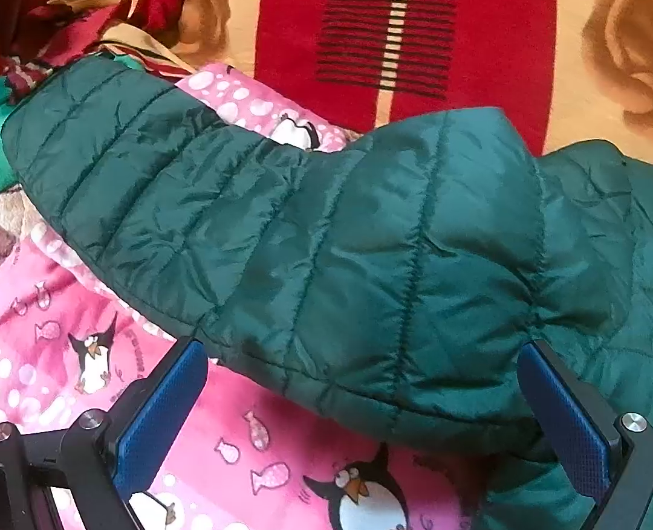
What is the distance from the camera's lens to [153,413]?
0.268ft

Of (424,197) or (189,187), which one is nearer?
(424,197)

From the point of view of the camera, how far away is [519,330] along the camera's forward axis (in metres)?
0.124

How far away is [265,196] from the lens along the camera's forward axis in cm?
21.1

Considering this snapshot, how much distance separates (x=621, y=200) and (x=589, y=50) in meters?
0.128

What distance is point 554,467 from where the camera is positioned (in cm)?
10.7

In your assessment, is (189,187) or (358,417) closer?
(358,417)

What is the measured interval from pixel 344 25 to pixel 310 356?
28.0 centimetres

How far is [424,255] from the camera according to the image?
136mm

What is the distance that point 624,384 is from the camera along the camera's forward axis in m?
0.114

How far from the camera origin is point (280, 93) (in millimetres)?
317

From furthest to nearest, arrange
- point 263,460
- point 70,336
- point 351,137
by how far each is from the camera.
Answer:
point 351,137 → point 70,336 → point 263,460

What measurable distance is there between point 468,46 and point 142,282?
0.287m

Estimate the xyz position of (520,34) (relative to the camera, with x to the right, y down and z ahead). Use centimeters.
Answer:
(14.9, -18.1, 22.2)

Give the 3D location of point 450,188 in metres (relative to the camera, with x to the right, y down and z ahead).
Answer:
(0.051, -0.032, 0.145)

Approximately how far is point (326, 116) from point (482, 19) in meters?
0.160

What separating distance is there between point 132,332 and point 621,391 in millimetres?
264

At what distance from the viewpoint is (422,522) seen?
12.2 centimetres

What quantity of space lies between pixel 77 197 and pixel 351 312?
0.193m

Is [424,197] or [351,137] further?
[351,137]

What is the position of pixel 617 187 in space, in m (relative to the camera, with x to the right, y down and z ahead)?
(0.188, -0.048, 0.184)

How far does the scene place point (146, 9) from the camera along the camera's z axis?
0.310m

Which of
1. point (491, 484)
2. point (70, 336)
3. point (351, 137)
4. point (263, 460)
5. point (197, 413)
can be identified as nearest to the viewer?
point (491, 484)
